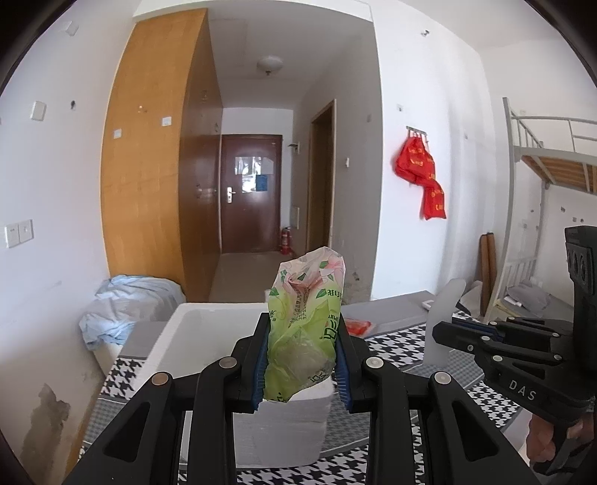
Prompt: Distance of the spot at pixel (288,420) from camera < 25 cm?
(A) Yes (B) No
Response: A

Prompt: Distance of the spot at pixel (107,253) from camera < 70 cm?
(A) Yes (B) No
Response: B

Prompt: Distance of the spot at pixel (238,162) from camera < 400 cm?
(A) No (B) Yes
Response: B

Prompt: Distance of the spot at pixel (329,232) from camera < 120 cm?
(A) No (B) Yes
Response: A

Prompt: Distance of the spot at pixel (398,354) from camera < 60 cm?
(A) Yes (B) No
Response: A

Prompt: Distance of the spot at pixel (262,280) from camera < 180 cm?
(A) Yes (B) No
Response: B

